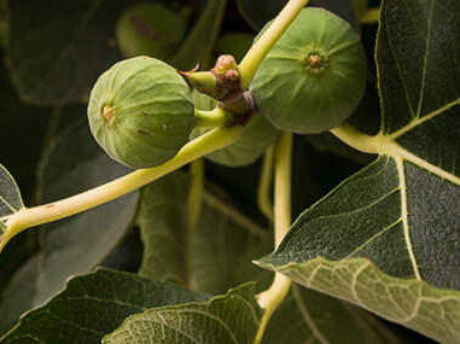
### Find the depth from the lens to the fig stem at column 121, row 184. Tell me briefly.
40.8 centimeters, roughly.

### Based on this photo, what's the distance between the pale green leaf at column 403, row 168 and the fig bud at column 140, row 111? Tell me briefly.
About 9.2 centimeters apart.

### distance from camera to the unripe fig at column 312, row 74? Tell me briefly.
Roughly 39.7 centimeters from the viewpoint.

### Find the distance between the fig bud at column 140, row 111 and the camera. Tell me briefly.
Maybe 38.0 centimeters.

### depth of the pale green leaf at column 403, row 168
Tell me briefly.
Close to 40.1 centimeters.

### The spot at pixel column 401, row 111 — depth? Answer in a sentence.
It's 41.0 centimeters away.

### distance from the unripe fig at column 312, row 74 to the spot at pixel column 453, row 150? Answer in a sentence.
My estimate is 5.2 centimeters.

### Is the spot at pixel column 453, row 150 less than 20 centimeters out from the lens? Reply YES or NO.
NO.

